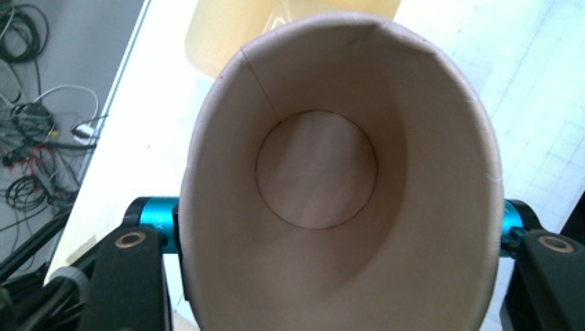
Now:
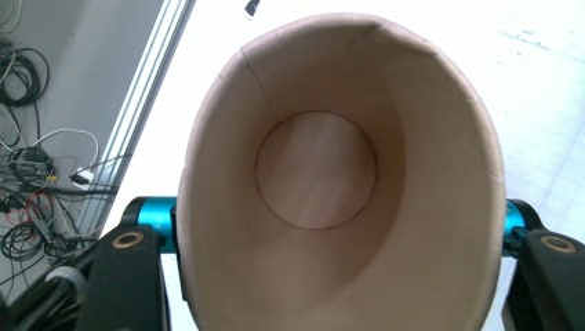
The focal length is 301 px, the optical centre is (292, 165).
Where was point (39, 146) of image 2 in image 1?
[40, 102]
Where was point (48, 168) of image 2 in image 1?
[50, 124]
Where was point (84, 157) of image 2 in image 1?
[85, 113]
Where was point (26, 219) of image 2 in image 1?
[30, 173]
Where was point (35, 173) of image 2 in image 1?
[37, 127]
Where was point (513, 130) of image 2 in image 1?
[481, 21]
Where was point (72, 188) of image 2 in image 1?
[73, 143]
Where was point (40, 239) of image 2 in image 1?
[43, 192]
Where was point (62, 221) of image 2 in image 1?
[64, 175]
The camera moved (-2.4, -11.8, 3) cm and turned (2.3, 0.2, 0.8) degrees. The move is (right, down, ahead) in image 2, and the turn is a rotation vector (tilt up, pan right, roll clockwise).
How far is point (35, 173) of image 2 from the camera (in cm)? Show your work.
In image 1: (37, 127)
Lens distortion: small
Corrected for the turn = (37, 127) rotated by (-2.3, -0.2, -0.8) degrees = (36, 143)
Shift in y = 143 - 173 = -30 px
Pixels from centre = 143 - 165 = -22 px
Depth = (focal length · move down - pixels from centre · move ahead) / shift = (301 · (-11.8) - (-22) · 3) / (-30) = (-3551.8 - (-66)) / (-30) = -3485.8 / (-30) = 116.2 cm
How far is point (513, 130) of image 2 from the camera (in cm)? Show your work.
In image 1: (481, 21)
Lens distortion: small
Corrected for the turn = (481, 21) rotated by (-2.3, -0.2, -0.8) degrees = (474, 33)
Shift in y = 33 - 130 = -97 px
Pixels from centre = 33 - 165 = -132 px
Depth = (focal length · move down - pixels from centre · move ahead) / shift = (301 · (-11.8) - (-132) · 3) / (-97) = (-3551.8 - (-396)) / (-97) = -3155.8 / (-97) = 32.5 cm
